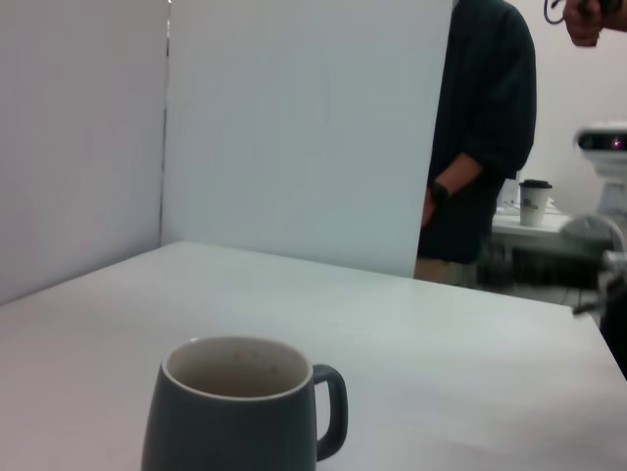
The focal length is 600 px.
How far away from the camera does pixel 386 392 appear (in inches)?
19.37

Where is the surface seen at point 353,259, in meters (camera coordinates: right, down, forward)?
(0.068, 0.032, 0.881)

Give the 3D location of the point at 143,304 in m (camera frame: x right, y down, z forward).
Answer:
(-0.176, 0.072, 0.646)

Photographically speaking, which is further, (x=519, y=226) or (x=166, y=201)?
(x=519, y=226)

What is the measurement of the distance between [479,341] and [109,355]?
36.6 cm

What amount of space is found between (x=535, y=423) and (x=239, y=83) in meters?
0.595

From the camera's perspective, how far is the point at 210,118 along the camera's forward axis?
0.873 metres

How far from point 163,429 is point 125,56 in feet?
1.911

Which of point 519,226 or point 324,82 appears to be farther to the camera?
point 519,226

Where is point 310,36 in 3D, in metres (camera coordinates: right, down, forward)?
(0.004, -0.273, 0.813)

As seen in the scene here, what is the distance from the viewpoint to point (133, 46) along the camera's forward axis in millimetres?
760

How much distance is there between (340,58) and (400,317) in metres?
0.366

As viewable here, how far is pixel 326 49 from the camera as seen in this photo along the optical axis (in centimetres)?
81.4

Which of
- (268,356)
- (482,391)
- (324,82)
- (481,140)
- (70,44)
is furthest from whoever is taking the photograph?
(481,140)

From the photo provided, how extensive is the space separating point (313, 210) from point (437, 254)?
67.9cm

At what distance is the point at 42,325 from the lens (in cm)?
56.6

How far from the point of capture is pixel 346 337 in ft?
1.980

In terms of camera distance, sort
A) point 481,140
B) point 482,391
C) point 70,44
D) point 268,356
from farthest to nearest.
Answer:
point 481,140
point 70,44
point 482,391
point 268,356

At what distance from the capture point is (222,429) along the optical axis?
0.276m

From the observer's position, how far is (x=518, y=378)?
1.784 ft

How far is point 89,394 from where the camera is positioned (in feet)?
1.462

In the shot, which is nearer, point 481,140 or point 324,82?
point 324,82

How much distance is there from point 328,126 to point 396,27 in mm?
155
